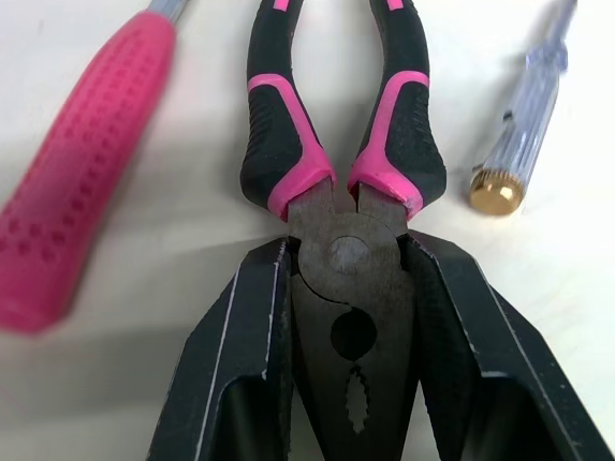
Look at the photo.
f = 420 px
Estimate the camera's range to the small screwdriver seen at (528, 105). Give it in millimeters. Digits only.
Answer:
121
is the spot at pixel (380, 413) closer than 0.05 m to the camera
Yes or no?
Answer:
No
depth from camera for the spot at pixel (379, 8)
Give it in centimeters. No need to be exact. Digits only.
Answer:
12
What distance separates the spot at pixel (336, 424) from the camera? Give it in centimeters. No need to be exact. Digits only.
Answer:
7
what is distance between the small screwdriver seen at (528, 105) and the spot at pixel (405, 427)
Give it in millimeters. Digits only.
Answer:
96
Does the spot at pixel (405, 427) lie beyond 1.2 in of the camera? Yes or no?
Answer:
Yes
